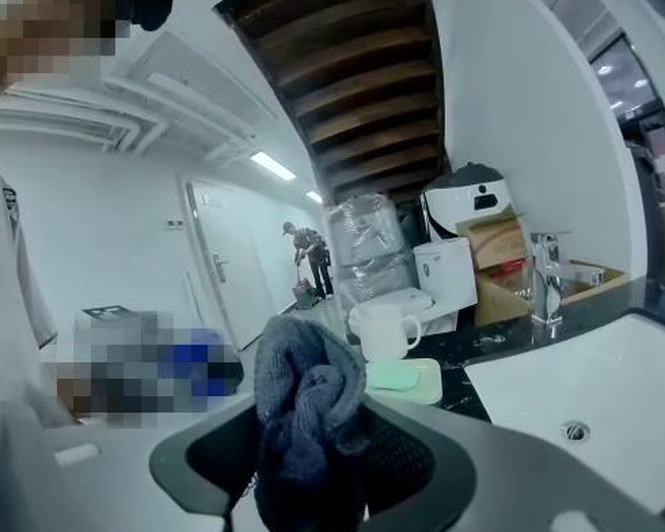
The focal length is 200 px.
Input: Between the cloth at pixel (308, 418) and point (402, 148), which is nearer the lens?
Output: The cloth at pixel (308, 418).
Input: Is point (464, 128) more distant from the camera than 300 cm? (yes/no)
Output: No.
